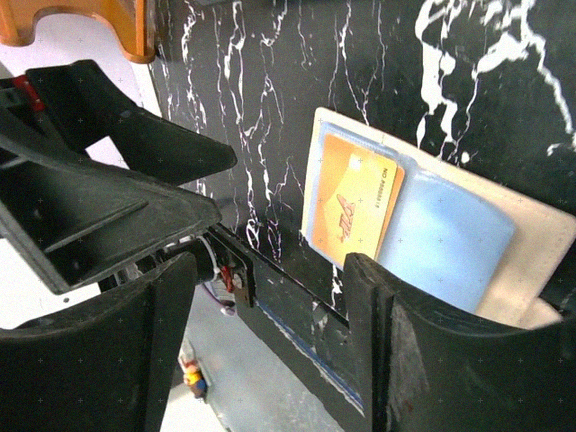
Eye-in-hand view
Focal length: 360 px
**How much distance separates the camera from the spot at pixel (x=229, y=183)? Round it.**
40 cm.

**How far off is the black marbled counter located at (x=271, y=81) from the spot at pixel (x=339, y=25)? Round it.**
8 cm.

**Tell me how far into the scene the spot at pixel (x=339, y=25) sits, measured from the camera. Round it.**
21 cm.

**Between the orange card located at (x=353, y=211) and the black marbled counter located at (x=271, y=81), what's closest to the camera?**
The orange card.

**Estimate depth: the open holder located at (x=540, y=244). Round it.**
14 cm.

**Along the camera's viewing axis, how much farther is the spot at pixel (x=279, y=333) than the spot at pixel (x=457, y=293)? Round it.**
22 cm.

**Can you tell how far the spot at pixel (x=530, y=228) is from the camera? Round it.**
14 cm.

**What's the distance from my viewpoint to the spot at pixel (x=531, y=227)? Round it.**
14 cm.

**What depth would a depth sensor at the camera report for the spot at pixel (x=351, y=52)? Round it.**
20 cm.

